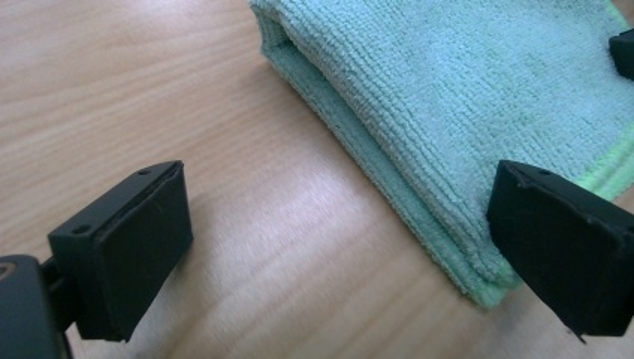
Euclidean distance the surface at (x=474, y=153) to the cloth seen at (x=462, y=96) = 1.7cm.
the surface at (x=562, y=210) depth (from camera) = 6.4cm.
depth of the cloth seen at (x=462, y=96) = 9.3cm.
foreground pick, the surface at (x=577, y=307) vs the surface at (x=428, y=174) = The surface at (x=577, y=307).
the surface at (x=577, y=307) → the surface at (x=219, y=268) length = 8.5cm.
distance camera to the surface at (x=474, y=153) = 8.9cm.
Distance (the surface at (x=138, y=334), the surface at (x=525, y=165)) = 10.8cm.
